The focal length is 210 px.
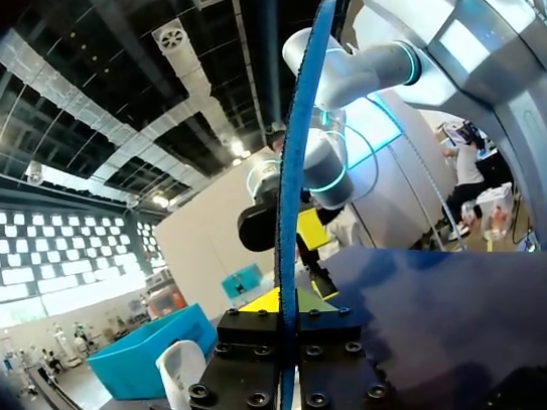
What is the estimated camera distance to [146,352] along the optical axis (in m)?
0.30

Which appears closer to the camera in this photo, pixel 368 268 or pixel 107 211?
pixel 368 268

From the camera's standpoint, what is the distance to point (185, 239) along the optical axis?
244.3 centimetres

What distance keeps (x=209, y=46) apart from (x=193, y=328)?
5131 millimetres

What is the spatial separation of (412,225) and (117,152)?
6.24 m

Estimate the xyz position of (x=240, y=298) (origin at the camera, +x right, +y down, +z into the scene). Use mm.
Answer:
(-276, 747, 1581)

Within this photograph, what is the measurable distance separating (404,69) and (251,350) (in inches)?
22.03

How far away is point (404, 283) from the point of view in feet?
1.11

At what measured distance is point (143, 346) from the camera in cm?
30.7

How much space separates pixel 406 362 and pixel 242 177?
228.8cm

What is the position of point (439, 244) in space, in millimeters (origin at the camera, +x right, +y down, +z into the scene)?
(1630, 388, 1609)

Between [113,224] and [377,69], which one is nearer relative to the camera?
[377,69]

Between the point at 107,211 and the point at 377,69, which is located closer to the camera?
the point at 377,69

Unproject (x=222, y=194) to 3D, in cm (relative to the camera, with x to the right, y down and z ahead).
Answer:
(-58.5, -11.4, 237.8)

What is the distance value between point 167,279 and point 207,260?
84.26 inches

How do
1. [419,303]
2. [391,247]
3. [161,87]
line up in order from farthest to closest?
[161,87] > [391,247] > [419,303]

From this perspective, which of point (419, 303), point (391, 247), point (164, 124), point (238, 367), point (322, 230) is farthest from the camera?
point (164, 124)

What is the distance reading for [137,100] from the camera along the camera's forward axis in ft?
12.41

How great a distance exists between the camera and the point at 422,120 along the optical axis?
2.07m

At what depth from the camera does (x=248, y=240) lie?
0.31 m

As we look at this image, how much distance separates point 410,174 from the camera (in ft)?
6.70

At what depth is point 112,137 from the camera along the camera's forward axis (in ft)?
12.64

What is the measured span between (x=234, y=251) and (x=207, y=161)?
196.05 inches
